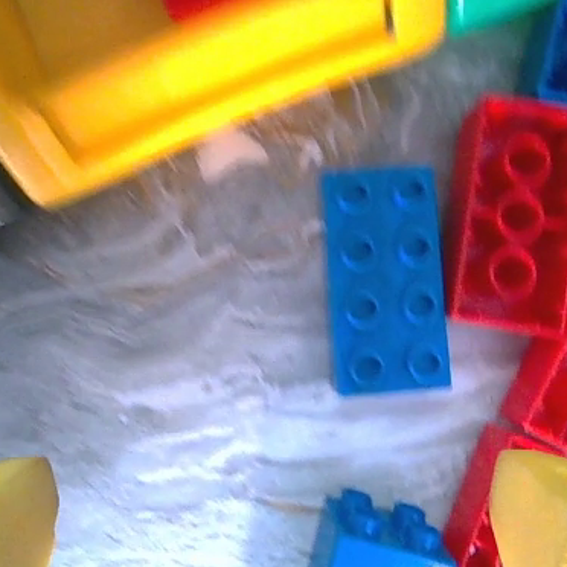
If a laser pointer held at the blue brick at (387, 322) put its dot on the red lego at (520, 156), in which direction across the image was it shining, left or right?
right
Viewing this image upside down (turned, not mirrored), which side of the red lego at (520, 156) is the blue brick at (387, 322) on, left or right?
right
